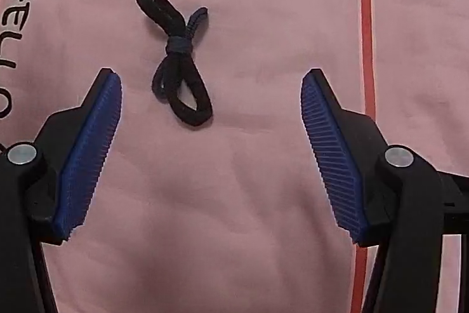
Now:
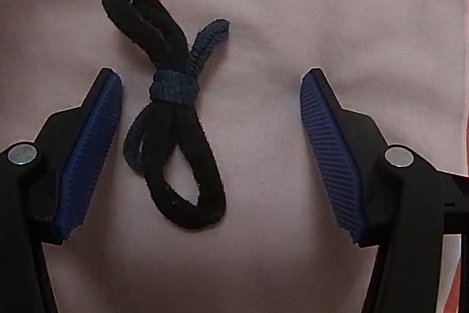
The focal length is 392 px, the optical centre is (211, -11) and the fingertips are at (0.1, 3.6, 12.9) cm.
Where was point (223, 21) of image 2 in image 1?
[204, 8]
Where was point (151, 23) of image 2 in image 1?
[165, 11]
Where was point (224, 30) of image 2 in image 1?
[204, 13]
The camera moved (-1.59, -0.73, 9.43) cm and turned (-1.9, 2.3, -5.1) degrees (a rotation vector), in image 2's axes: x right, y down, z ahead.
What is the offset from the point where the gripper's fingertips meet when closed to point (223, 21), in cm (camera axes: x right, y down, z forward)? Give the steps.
In image 1: (204, 8)
Lens distortion: small
With the camera's turn undone = (204, 8) rotated by (1.9, -2.3, 5.1) degrees = (187, -6)
Shift in x = 187 - 223 = -36 px
Pixels from centre = 187 - 211 = -24 px
Depth = (focal length * move right - pixels from centre * move ahead) / shift = (392 * (-1.59) - (-24) * 9.43) / (-36) = (-623.28 - (-226.32)) / (-36) = -396.96 / (-36) = 11.0 cm
Right of the camera = (x - centre x) * depth / focal length = (223 - 211) * 11.0 / 392 = 0.3 cm
Down from the camera = (y - centre y) * depth / focal length = (21 - (-11)) * 11.0 / 392 = 0.9 cm
From the fingertips = (right, down, depth) - fingertips = (0.3, 0.9, 11.0) - (0.1, 3.6, 12.9) = (0.2, -2.7, -1.9) cm
Would closing now pinch that exact spot? no
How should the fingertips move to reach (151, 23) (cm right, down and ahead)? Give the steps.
In image 1: (165, 11)
Lens distortion: small
With the camera's turn undone = (165, 11) rotated by (1.9, -2.3, 5.1) degrees = (148, -7)
Shift in y = -7 - 23 = -30 px
Pixels from centre = -7 - (-11) = 4 px
Depth = (focal length * move down - pixels from centre * move ahead) / shift = (392 * (-0.73) - 4 * 9.43) / (-30) = (-286.16 - 37.72) / (-30) = -323.88 / (-30) = 10.8 cm
Right of the camera = (x - centre x) * depth / focal length = (151 - 211) * 10.8 / 392 = -1.7 cm
Down from the camera = (y - centre y) * depth / focal length = (23 - (-11)) * 10.8 / 392 = 0.9 cm
From the fingertips = (right, down, depth) - fingertips = (-1.7, 0.9, 10.8) - (0.1, 3.6, 12.9) = (-1.8, -2.7, -2.1) cm
Would closing now pinch that exact spot? no
